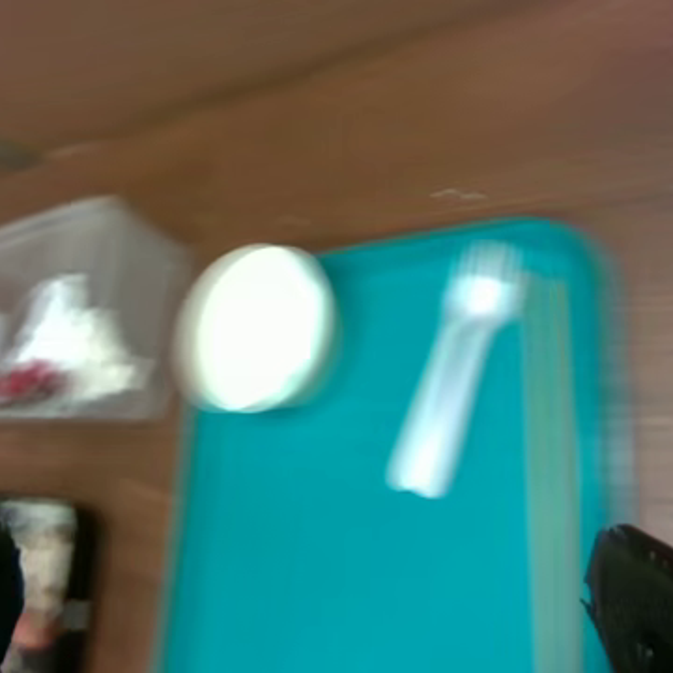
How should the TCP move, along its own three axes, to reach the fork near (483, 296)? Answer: 109 mm to the right, 65 mm down, 284 mm forward
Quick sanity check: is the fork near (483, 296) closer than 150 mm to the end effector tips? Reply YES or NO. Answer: NO
